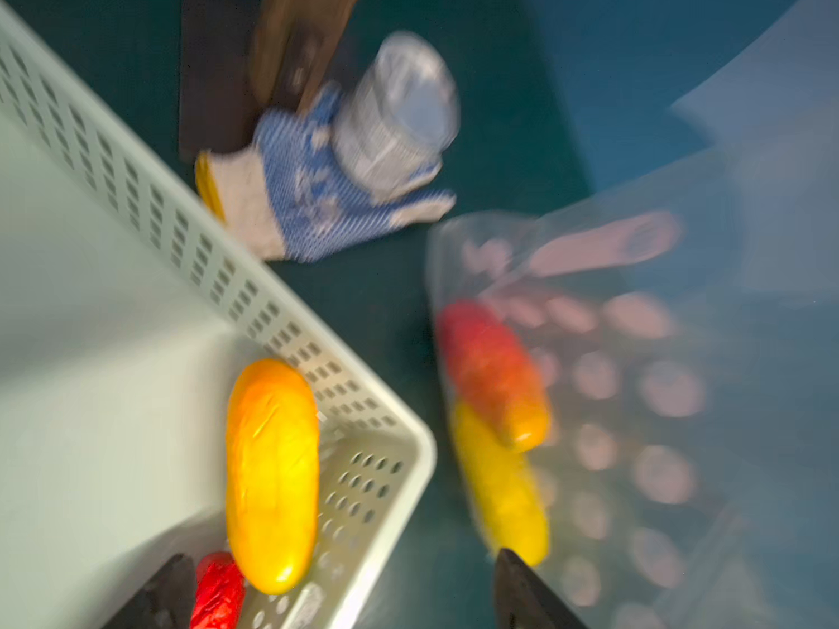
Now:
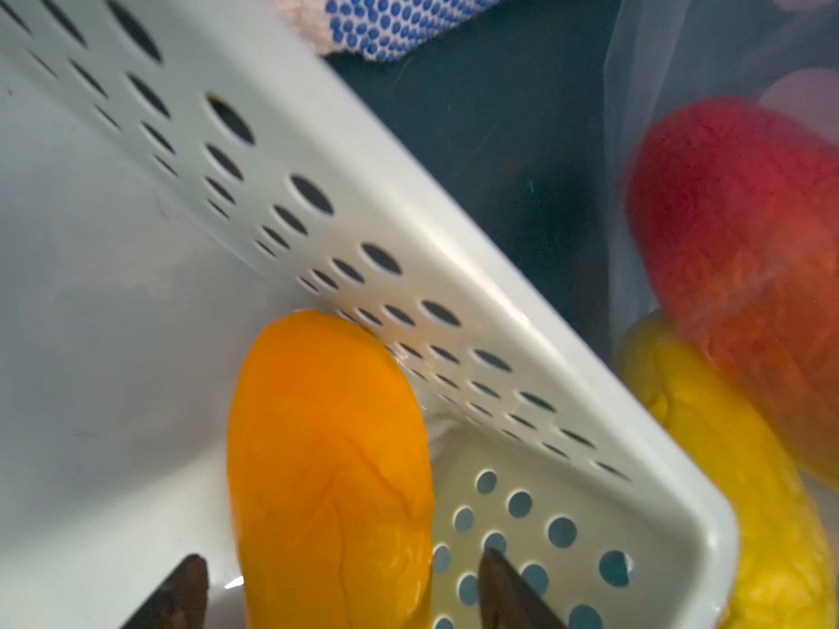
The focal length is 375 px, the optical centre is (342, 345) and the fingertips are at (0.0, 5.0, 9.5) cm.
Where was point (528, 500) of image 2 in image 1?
[371, 458]
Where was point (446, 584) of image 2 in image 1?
[333, 508]
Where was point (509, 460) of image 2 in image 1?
[366, 443]
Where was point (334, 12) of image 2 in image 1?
[288, 241]
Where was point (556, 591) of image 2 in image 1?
[376, 485]
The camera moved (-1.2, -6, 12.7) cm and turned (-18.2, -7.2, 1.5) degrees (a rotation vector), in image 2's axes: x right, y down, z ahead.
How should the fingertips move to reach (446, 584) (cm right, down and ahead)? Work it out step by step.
Same point in image 1: (333, 508)
Lens distortion: small
Corrected for the turn = (333, 508) rotated by (18.2, 7.2, -1.5) degrees = (382, 380)
Parallax in y = 380 − 584 = -204 px
Pixels from centre = 380 − 345 = 35 px
Depth = (focal length × move down − pixels from centre × move ahead) ÷ parallax = (375 × (-6) − 35 × 12.7) ÷ (-204) = (-2250 − 444.5) ÷ (-204) = -2694.5 ÷ (-204) = 13.2 cm
Right of the camera ≈ 3.7 cm
Down from the camera ≈ 7.8 cm
From the fingertips = (right, down, depth) − fingertips = (3.7, 7.8, 13.2) − (0.0, 5.0, 9.5) = (3.7, 2.8, 3.7) cm
Between the fingers? no
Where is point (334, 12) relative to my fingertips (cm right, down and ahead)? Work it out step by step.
Same point in image 1: (288, 241)
Lens distortion: small
Corrected for the turn = (288, 241) rotated by (18.2, 7.2, -1.5) degrees = (326, 98)
Parallax in y = 98 − 12 = 86 px
Pixels from centre = 98 − 345 = -247 px
Depth = (focal length × move down − pixels from centre × move ahead) ÷ parallax = (375 × (-6) − (-247) × 12.7) ÷ 86 = (-2250 − (-3136.9)) ÷ 86 = 886.9 ÷ 86 = 10.3 cm
Right of the camera ≈ -0.2 cm
Down from the camera ≈ -8.6 cm
From the fingertips = (right, down, depth) − fingertips = (-0.2, -8.6, 10.3) − (0.0, 5.0, 9.5) = (-0.2, -13.6, 0.8) cm
Between the fingers? no
